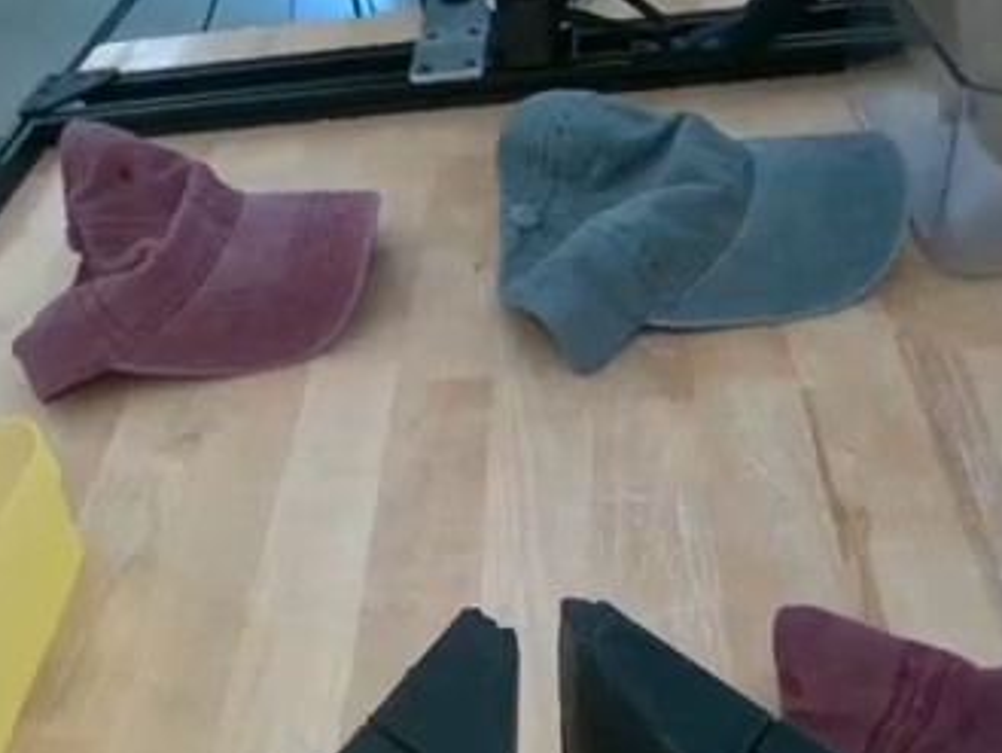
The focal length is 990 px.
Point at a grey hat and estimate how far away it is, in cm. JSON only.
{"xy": [680, 230], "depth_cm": 47.0}
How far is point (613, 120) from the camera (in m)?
0.520
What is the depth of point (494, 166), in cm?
56.5
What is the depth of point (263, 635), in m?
0.389
